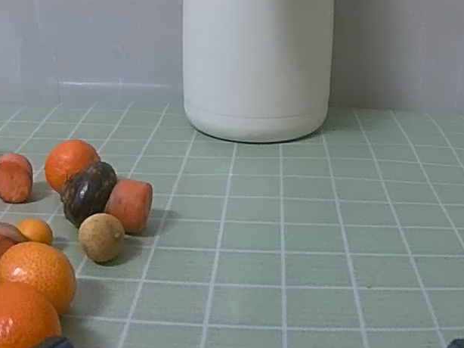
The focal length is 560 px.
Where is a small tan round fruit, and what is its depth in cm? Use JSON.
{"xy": [100, 237], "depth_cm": 29.0}
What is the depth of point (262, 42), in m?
0.422
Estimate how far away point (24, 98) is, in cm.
58.8
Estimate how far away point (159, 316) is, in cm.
26.3
